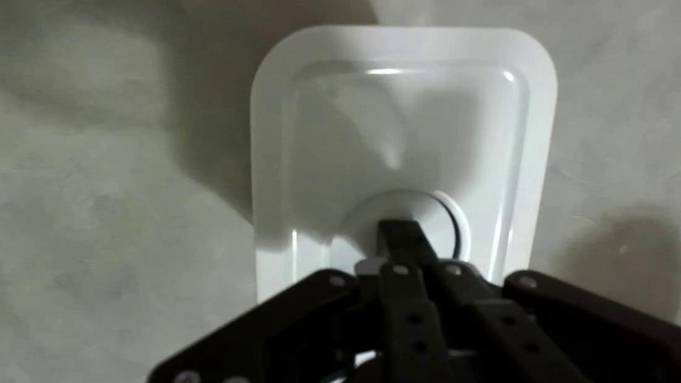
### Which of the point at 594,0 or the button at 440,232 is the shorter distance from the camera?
the button at 440,232

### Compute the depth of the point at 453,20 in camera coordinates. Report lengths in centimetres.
30.4 centimetres

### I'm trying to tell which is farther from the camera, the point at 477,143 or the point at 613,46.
the point at 613,46

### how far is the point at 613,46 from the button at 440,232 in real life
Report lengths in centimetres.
24.3 centimetres

